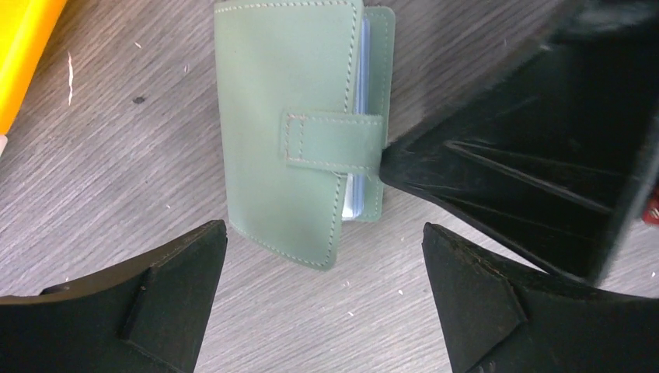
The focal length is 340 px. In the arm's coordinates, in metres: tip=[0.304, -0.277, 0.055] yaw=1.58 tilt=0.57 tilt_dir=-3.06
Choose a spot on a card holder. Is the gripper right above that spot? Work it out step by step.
Card holder: at (298, 141)
Going straight down, the gripper lands at: (322, 228)
Offset right in the picture: about -0.008 m
Offset up in the picture: about 0.040 m
Picture right, in the arm's axes = (cos(yaw), sin(yaw)) = (cos(1.58), sin(1.58)) = (-0.009, 1.000)
Picture up, in the arm's axes = (-sin(yaw), cos(yaw)) = (-1.000, -0.009)
Move = offset right * picture right + offset up * picture up = -0.008 * (-0.009, 1.000) + 0.040 * (-1.000, -0.009) = (-0.040, -0.008) m
Goal = tip + move = (0.304, -0.277) + (-0.040, -0.008) = (0.264, -0.285) m
Length of the move = sqrt((-0.040)^2 + (-0.008)^2) = 0.041 m
Lined up (within 0.02 m)? 0.041 >= 0.02, so no
